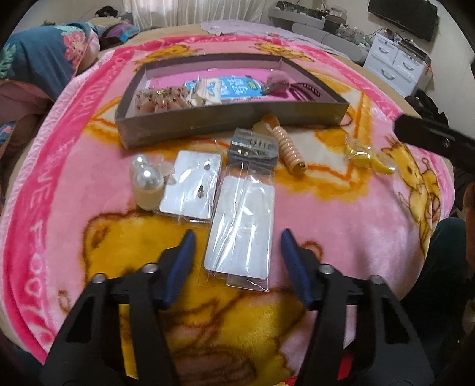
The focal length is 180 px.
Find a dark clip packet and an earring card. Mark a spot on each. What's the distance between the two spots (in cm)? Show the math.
Dark clip packet: at (254, 146), depth ≈ 15.7 cm
Earring card: at (193, 184), depth ≈ 14.2 cm
Difference across the image ≈ 6.0 cm
Depth difference = 15.7 − 14.2 = 1.5 cm
Total distance = √(difference across the image² + depth difference²) = √(6.0² + 1.5²) = 6.2 cm
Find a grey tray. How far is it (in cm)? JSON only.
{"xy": [232, 117], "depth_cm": 18.3}
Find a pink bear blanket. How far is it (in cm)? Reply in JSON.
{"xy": [341, 214], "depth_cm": 14.2}
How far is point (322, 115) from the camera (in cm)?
21.3
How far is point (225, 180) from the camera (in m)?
0.14
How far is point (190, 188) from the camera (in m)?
0.14
